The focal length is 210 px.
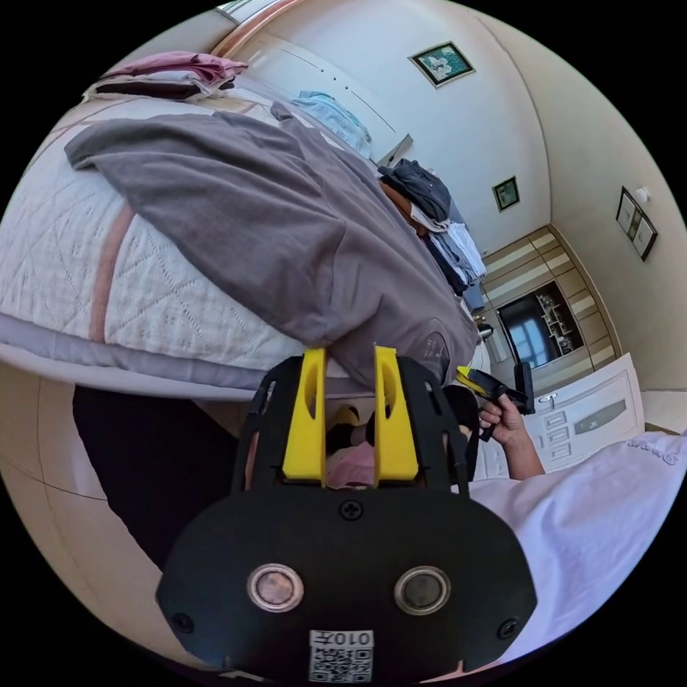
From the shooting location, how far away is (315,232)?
0.163 m

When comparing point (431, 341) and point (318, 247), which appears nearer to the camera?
point (318, 247)

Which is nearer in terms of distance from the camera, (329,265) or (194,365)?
(194,365)

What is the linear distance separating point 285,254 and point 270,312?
0.045m

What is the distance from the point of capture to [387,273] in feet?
0.827

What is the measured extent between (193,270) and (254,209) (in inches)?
2.50

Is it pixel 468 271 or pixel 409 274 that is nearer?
pixel 409 274

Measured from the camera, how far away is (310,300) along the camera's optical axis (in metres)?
0.160

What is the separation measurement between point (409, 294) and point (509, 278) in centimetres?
440.4

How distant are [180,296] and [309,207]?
138 millimetres

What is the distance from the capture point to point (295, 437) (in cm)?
7.1

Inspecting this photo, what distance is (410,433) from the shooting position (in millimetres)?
72

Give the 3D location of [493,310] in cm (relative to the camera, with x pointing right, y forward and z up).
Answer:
(287.3, 334.3, 65.3)

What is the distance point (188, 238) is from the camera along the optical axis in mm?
96

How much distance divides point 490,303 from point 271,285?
4420 millimetres

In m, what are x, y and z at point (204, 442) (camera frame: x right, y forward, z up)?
(-0.153, 0.179, -0.107)

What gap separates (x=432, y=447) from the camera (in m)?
0.066

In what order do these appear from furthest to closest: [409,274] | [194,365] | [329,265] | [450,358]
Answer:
[450,358]
[409,274]
[329,265]
[194,365]

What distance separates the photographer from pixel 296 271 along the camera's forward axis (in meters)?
0.148

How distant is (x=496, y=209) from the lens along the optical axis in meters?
2.377

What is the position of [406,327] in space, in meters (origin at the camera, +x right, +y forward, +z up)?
(0.083, 0.266, 0.021)

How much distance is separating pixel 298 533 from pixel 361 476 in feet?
1.447

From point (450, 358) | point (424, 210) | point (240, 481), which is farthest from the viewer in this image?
point (424, 210)
